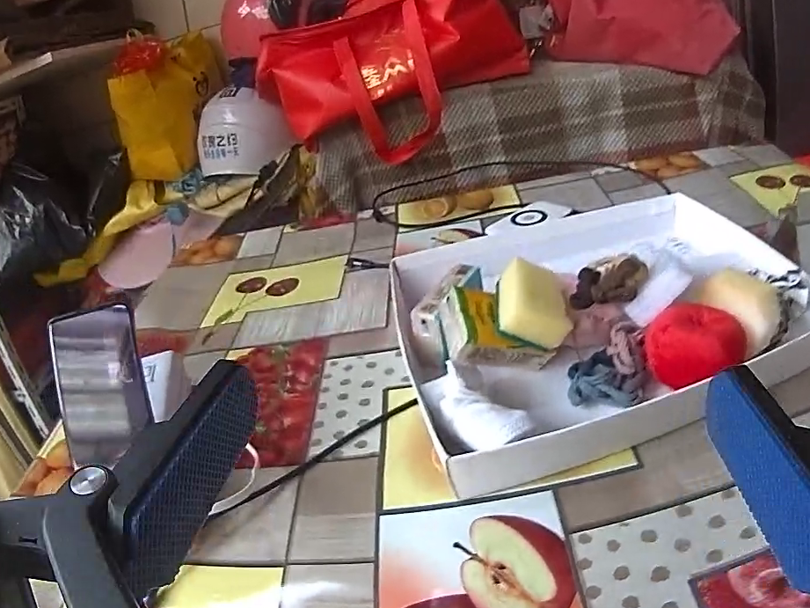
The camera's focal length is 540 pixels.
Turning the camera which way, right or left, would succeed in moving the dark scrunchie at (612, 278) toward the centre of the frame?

Right.

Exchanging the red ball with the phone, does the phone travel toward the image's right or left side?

Right.

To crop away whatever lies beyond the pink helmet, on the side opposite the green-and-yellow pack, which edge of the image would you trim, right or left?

Left.

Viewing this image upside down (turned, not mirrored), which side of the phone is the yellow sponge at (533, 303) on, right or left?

Left.

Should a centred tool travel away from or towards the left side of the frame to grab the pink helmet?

Towards.

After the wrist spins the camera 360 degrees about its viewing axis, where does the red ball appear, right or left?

Right.

